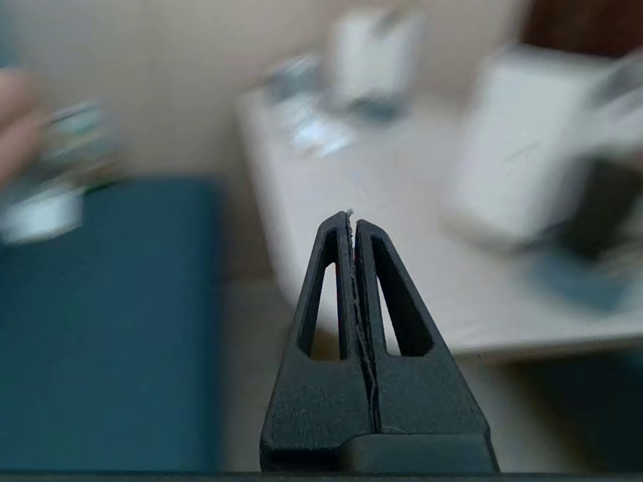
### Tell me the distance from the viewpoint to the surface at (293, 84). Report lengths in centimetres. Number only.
128.2

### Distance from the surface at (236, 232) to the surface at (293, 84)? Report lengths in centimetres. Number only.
70.7

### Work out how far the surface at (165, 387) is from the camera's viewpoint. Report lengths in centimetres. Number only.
72.9

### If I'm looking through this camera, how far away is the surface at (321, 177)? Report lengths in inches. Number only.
32.2

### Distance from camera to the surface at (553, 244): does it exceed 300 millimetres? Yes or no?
Yes.

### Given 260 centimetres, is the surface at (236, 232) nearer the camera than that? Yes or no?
Yes.

